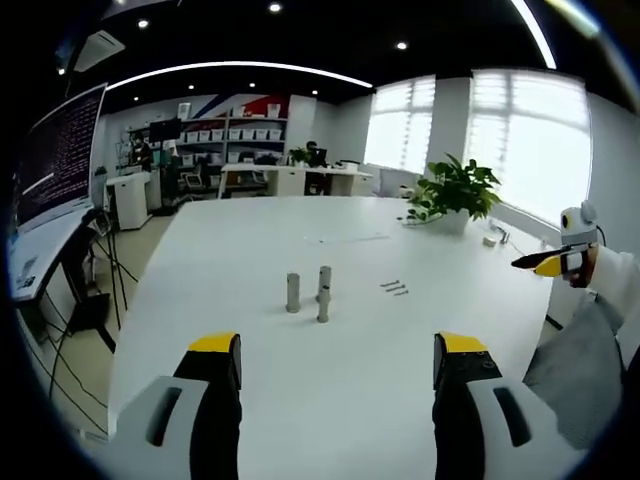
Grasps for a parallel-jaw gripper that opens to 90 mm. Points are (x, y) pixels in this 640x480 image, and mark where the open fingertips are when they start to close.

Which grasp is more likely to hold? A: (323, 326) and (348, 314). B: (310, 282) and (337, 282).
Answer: B

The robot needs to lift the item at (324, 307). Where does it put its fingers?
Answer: [[313, 291], [335, 292]]

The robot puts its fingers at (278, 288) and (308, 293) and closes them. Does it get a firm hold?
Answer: Yes

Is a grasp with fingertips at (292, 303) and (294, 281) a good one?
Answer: Yes

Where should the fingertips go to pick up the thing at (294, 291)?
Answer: [[281, 291], [305, 292]]

